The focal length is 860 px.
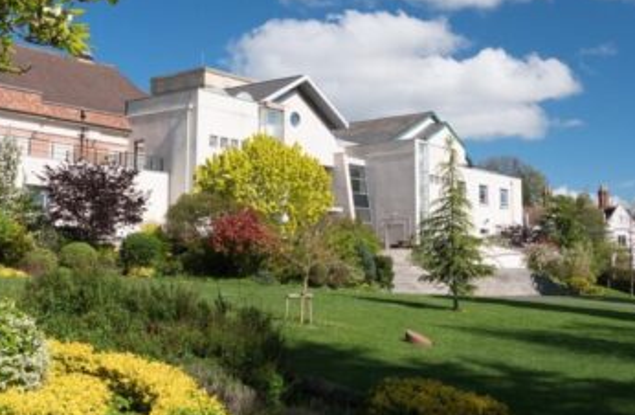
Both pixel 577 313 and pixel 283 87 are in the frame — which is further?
pixel 283 87

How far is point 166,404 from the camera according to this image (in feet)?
27.6

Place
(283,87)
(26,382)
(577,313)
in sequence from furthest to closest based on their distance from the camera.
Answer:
(283,87)
(577,313)
(26,382)

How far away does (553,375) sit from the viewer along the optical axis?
15378mm

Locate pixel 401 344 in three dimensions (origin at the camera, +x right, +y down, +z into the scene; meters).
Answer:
(1.68, 2.70, 17.18)

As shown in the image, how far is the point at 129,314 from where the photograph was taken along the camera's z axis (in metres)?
12.1

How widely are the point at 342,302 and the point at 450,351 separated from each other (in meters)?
8.36

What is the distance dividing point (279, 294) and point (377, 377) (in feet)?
41.2

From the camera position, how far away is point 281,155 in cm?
3887

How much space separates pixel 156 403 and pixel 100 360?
186 cm

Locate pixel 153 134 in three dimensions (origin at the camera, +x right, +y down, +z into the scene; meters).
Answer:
(-8.50, -3.84, 45.67)

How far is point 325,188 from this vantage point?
1595 inches

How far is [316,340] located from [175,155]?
96.4 feet

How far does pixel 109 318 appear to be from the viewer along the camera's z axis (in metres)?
12.1

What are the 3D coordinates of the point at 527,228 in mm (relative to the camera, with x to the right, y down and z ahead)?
(15163, 1519, 60944)

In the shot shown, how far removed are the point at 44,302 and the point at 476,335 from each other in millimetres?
11060

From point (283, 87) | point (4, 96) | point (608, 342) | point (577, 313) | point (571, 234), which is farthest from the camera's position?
point (571, 234)

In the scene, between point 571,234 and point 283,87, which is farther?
point 571,234

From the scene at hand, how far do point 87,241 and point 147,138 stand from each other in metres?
12.2

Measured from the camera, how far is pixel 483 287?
144ft

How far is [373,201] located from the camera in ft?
186

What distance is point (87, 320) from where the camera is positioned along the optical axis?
1209 centimetres

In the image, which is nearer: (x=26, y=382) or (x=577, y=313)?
(x=26, y=382)
